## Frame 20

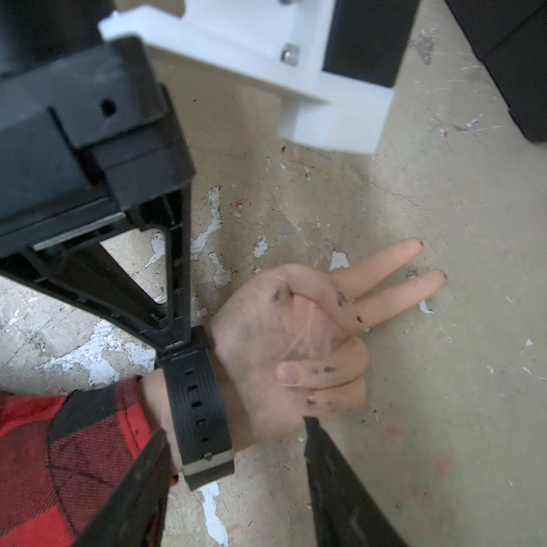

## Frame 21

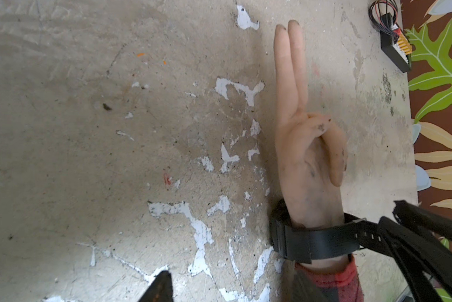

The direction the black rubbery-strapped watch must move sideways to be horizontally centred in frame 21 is left.
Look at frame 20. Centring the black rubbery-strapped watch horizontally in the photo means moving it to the right.
